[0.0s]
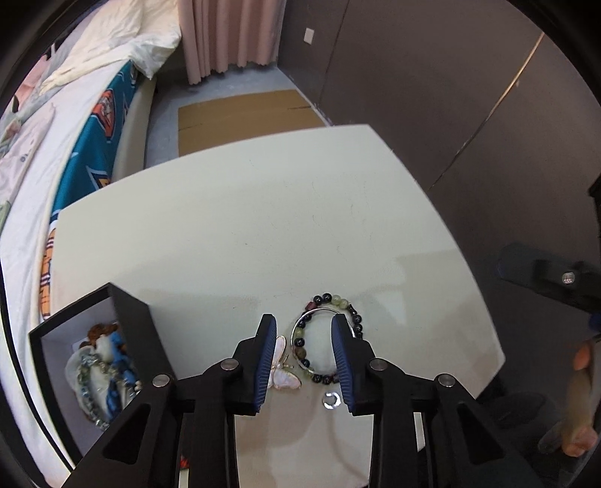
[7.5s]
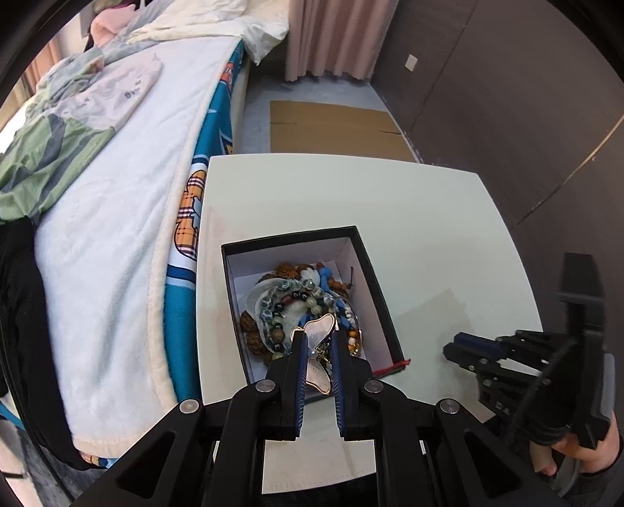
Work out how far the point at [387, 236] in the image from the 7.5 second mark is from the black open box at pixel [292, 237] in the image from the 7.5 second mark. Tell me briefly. roughly 0.132 m
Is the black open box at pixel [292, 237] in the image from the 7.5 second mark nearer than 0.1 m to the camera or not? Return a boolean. false
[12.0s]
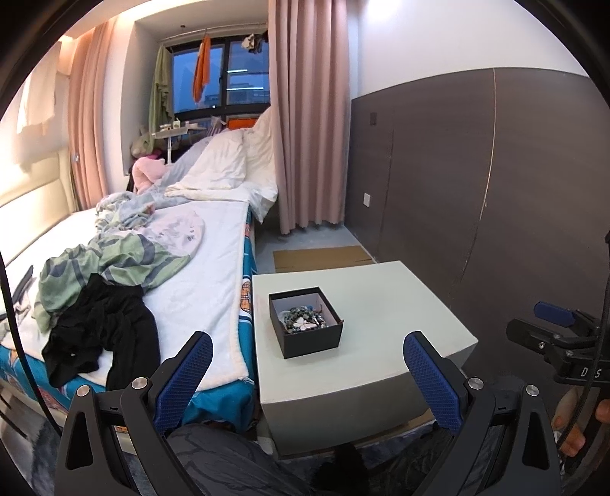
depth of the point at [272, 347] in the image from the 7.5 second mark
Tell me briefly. About 0.171 m.
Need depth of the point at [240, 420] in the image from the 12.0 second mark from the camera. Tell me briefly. Around 0.331 m.
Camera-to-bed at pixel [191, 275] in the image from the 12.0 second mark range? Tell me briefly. 0.597 m from the camera.
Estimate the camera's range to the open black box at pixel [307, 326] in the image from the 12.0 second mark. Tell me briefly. The depth is 0.402 m.
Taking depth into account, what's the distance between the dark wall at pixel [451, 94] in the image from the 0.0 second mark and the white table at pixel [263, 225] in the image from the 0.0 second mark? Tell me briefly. About 0.625 m.
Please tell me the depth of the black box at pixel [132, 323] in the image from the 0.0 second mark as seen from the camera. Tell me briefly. Approximately 0.111 m.
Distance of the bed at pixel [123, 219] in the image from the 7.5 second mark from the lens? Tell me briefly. The depth is 0.225 m.
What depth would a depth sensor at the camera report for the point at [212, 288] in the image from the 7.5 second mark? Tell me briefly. Around 0.211 m.
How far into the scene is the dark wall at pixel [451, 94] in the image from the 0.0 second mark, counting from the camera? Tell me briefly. Close to 0.394 m.
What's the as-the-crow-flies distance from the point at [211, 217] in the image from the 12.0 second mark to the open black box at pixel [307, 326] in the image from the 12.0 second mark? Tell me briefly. Approximately 0.853 m.
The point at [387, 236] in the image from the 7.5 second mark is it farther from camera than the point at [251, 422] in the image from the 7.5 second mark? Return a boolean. true
